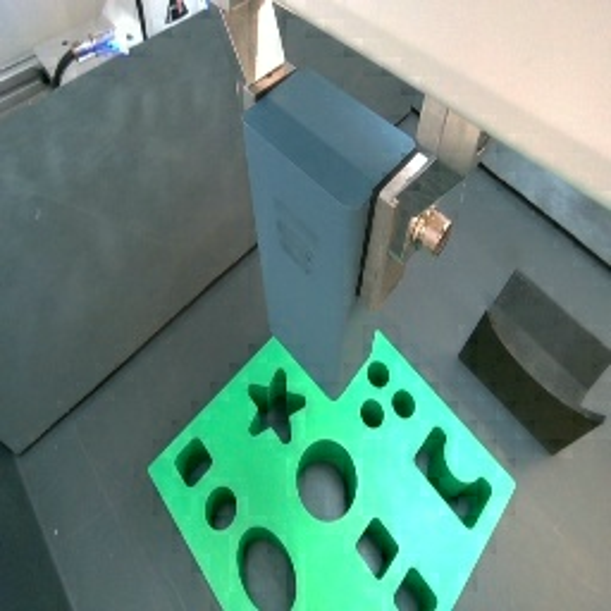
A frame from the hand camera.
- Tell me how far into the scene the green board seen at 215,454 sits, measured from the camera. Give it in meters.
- 0.328 meters
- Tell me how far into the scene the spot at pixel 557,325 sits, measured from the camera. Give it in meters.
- 0.412 meters
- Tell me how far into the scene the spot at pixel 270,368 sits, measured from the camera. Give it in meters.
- 0.364 meters
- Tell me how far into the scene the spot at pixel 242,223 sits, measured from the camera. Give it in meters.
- 0.471 meters
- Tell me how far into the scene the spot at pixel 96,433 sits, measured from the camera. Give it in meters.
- 0.384 meters
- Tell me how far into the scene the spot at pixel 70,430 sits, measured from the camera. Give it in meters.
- 0.384 meters
